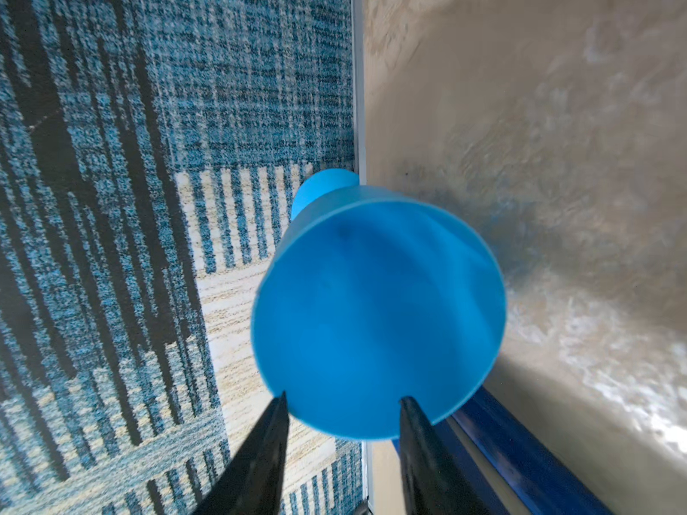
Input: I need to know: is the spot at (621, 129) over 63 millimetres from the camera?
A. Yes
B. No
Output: A. Yes
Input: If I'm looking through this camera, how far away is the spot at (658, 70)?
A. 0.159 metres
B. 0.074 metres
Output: B. 0.074 metres
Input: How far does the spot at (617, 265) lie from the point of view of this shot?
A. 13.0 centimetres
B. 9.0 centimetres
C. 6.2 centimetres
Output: B. 9.0 centimetres
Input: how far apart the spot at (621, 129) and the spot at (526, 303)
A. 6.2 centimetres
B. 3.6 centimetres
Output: A. 6.2 centimetres
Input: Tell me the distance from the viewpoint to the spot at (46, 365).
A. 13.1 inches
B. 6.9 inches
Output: B. 6.9 inches
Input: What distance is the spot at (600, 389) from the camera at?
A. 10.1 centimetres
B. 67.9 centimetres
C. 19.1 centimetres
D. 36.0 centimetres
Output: A. 10.1 centimetres
